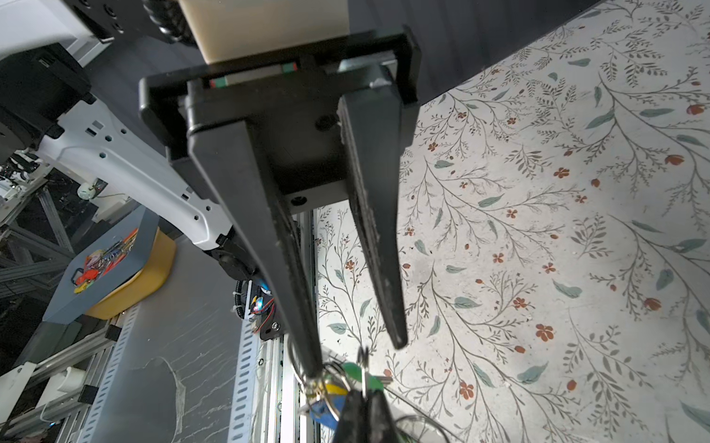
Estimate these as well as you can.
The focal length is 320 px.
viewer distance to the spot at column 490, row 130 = 50.1 centimeters
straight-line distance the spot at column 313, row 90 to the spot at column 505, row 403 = 31.9 centimeters
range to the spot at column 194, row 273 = 70.7 centimeters
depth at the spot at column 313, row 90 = 10.9 centimeters
